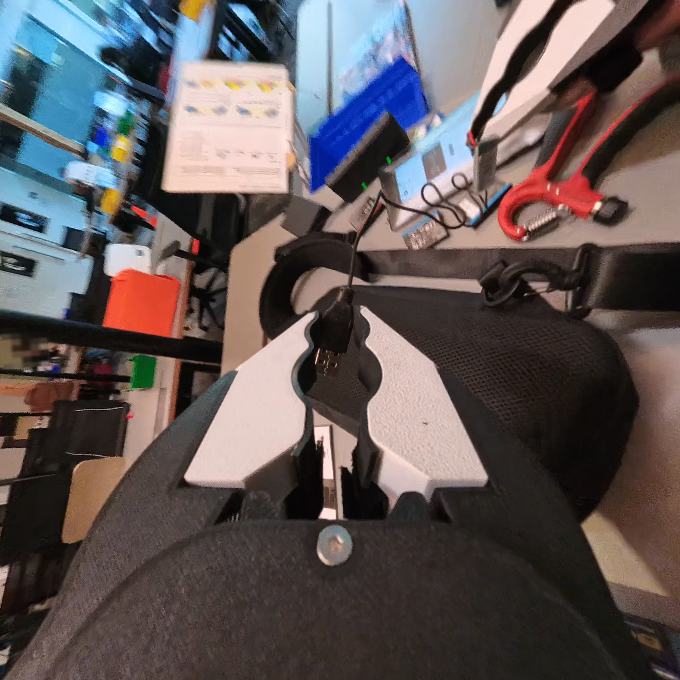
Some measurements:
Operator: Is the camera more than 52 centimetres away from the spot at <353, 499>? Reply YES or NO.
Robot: NO
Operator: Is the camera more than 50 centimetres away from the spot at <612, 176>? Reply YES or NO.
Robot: NO
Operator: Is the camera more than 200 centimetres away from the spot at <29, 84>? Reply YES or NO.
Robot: YES
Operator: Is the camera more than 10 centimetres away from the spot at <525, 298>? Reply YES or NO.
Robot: YES
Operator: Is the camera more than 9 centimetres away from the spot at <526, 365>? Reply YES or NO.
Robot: YES
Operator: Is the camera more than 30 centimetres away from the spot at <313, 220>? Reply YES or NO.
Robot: YES
